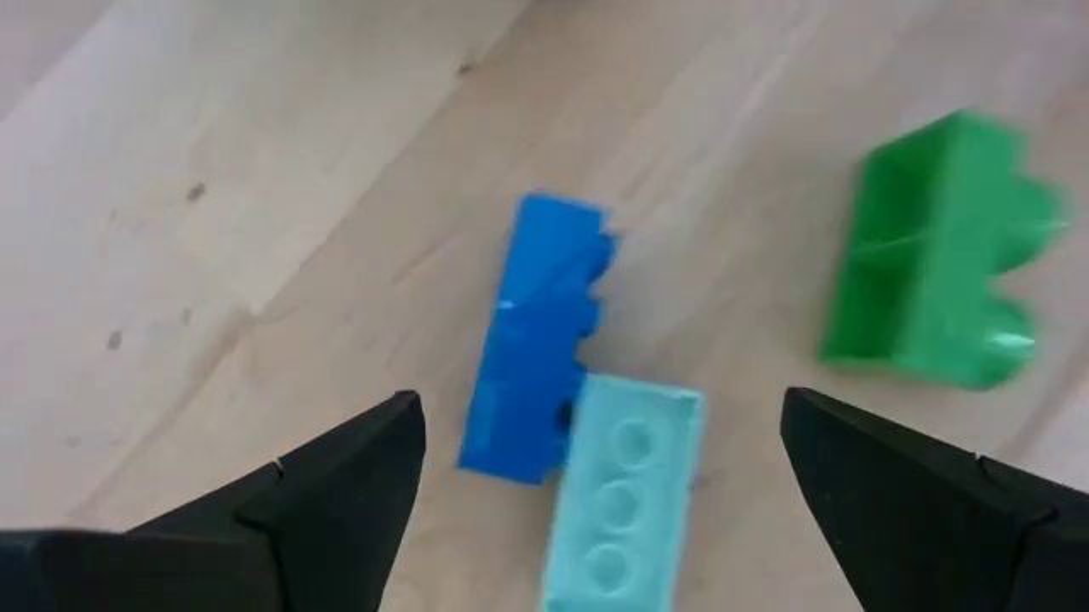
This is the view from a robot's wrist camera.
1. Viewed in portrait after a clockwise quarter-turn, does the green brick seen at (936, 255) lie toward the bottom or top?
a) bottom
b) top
a)
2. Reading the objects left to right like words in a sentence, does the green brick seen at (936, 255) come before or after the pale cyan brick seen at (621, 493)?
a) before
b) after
b)
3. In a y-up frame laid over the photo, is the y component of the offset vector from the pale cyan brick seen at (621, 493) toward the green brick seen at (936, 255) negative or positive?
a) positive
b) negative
a)
